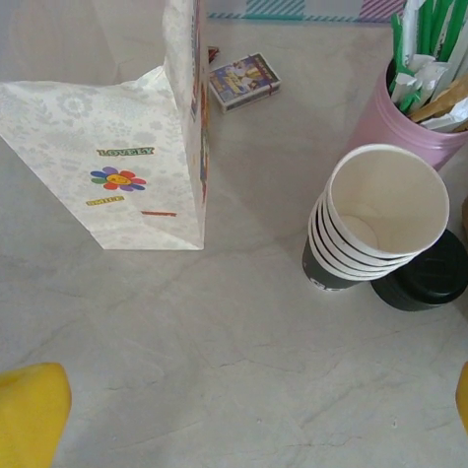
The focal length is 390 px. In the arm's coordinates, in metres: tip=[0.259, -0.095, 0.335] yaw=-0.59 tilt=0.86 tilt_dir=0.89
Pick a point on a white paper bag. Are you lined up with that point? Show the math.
White paper bag: pixel (91, 86)
Where the gripper would land if it went straight down: (229, 399)
Gap right in the picture: about -0.080 m
Gap up in the picture: about 0.144 m
Picture right, in the arm's axes = (cos(yaw), sin(yaw)) = (cos(-0.59), sin(-0.59)) = (0.831, -0.556)
Picture up, in the arm's axes = (-sin(yaw), cos(yaw)) = (0.556, 0.831)
Move = gap right * picture right + gap up * picture up = -0.080 * (0.831, -0.556) + 0.144 * (0.556, 0.831) = (0.014, 0.164) m
Goal = tip + move = (0.259, -0.095) + (0.014, 0.164) = (0.273, 0.069) m
Length of the move = sqrt(0.014^2 + 0.164^2) = 0.165 m
Lined up (within 0.02 m)? 0.165 >= 0.02, so no
